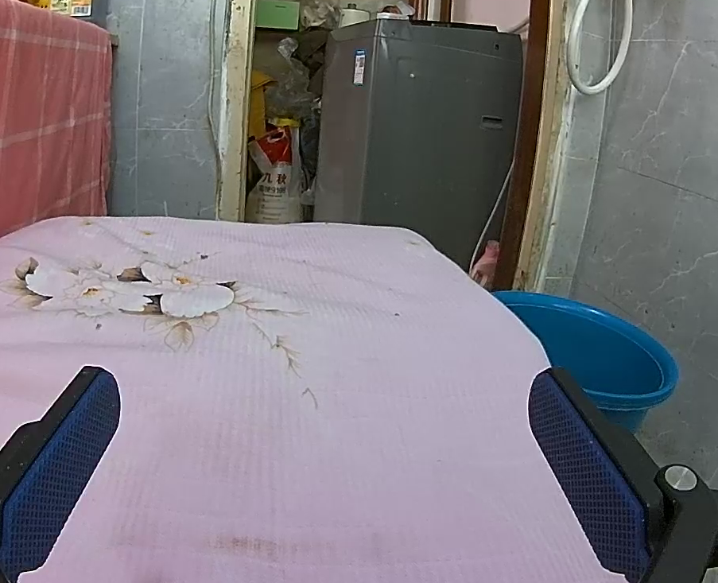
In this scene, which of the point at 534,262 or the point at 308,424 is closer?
the point at 308,424

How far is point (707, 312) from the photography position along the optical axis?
0.754m

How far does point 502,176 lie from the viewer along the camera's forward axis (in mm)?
1449

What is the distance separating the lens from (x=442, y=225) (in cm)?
145.9

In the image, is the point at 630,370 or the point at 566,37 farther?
the point at 566,37

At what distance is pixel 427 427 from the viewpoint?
24.2 cm

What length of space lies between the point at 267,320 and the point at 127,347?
3.53 inches

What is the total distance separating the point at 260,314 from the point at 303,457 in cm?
12.2

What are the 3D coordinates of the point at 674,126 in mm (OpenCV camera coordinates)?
(650, -308, 798)

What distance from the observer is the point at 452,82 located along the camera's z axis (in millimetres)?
1287

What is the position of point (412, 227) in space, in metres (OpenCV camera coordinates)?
(0.159, -0.189, 1.435)

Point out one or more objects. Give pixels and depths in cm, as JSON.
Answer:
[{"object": "grey washing machine", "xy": [421, 126], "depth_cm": 131.3}, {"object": "pink flowered cloth", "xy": [238, 460], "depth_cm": 20.3}]

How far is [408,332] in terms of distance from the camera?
0.323m

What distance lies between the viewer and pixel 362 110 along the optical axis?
129.9 centimetres

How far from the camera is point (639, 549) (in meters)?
0.064

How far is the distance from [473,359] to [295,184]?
1.634m

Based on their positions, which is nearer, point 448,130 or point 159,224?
point 159,224

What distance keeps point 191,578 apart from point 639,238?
1060 mm
